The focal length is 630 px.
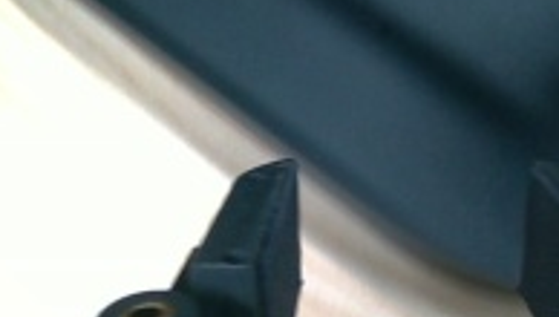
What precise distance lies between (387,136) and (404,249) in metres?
0.034

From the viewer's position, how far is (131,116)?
201 mm

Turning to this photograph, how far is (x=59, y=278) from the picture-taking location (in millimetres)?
190

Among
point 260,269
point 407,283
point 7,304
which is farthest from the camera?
point 7,304

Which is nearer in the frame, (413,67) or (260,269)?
(260,269)

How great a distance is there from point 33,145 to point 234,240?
5.57 inches

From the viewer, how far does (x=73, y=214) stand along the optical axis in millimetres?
195

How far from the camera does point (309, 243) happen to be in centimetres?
17.8

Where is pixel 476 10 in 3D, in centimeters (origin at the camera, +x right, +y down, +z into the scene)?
(6.1, -4.5, 18.8)

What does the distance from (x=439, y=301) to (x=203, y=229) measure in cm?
7.1

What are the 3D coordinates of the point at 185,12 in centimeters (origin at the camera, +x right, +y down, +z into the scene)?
(-2.9, -4.6, 20.8)

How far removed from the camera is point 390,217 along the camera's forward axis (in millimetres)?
174

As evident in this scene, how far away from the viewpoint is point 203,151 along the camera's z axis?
7.61 inches

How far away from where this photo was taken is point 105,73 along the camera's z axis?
0.681 feet

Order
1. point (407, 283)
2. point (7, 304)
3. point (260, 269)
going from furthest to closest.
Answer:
point (7, 304)
point (407, 283)
point (260, 269)

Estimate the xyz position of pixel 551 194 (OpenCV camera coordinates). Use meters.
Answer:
(0.042, 0.005, 0.092)

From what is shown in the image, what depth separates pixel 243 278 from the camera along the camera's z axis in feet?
0.251

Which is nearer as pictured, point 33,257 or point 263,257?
point 263,257

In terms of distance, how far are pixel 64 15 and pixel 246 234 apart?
158 mm

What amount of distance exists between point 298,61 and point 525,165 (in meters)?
0.075

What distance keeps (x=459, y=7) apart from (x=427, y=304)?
9.1 cm

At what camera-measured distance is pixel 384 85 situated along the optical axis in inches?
7.39
